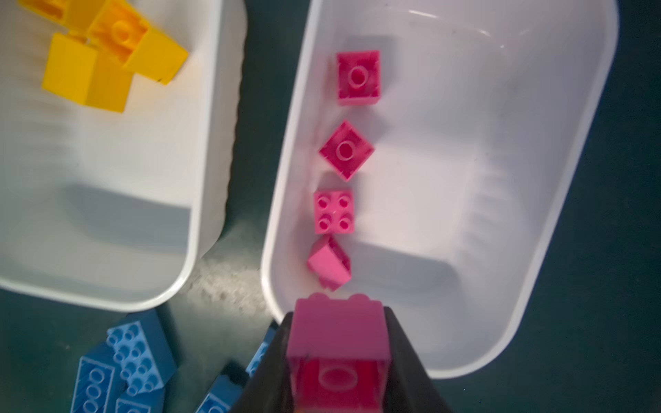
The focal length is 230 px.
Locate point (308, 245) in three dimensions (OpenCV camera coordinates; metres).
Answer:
(-0.020, 0.043, 0.195)

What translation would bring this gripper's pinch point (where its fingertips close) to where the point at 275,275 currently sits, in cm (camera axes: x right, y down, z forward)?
(-3.5, 0.1, 5.6)

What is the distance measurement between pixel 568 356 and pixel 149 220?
39.8cm

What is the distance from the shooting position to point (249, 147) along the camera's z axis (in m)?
0.20

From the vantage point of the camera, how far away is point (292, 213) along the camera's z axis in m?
0.17

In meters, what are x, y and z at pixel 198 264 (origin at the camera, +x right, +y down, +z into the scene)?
(-0.124, 0.065, 0.216)

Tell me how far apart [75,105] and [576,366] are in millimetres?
491

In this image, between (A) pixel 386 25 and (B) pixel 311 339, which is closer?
(B) pixel 311 339

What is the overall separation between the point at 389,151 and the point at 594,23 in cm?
12.7

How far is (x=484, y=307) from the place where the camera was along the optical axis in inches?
6.33

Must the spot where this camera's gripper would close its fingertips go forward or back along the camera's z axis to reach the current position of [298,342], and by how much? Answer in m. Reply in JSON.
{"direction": "back", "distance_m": 0.028}

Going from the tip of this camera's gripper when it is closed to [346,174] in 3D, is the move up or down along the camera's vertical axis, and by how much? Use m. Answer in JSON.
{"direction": "up", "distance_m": 0.062}

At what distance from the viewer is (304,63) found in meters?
0.12

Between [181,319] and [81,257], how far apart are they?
96mm

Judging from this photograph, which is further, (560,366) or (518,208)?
(560,366)

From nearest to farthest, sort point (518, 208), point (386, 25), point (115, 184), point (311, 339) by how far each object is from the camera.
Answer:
point (311, 339)
point (518, 208)
point (386, 25)
point (115, 184)

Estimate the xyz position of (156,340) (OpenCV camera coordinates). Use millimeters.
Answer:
(-163, 131, 216)

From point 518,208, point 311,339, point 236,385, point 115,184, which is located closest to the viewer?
point 311,339

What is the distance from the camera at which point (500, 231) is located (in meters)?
0.17

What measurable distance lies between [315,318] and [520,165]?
0.17 meters

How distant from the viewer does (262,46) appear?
0.19 meters

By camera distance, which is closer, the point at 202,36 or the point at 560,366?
the point at 202,36

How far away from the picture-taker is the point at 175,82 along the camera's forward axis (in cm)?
19.2

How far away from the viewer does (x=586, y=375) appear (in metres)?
0.22

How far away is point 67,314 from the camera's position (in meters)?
0.23

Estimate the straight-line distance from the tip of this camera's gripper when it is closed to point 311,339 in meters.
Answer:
0.03

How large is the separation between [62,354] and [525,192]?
17.18 inches
